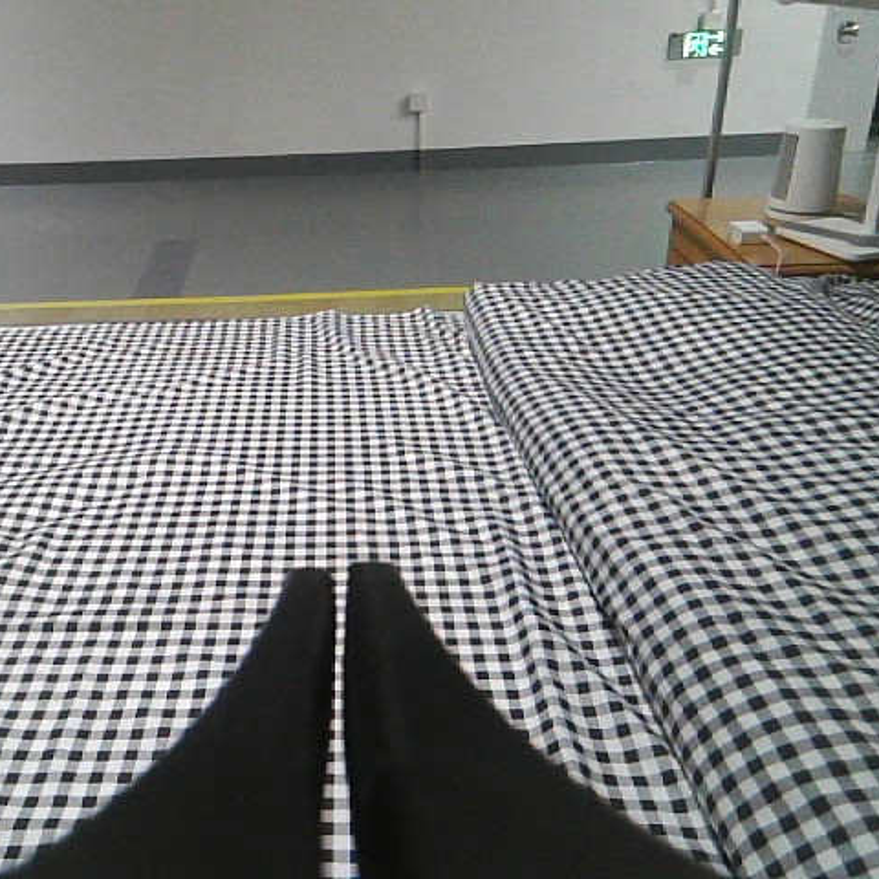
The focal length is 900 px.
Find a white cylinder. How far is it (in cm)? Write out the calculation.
Position in the image: (806, 184)
Edge pixels: (800, 212), (813, 120)
Apparent span = √((813 - 800)² + (212 - 120)²) = 93 px
Actual span ≈ 17.9 cm
Depth = focal length · actual span / apparent span = 900 · 17.9 / 93 = 173.2 cm
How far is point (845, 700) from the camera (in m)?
0.595
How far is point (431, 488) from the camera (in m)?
1.001
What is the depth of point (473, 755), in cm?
7.4
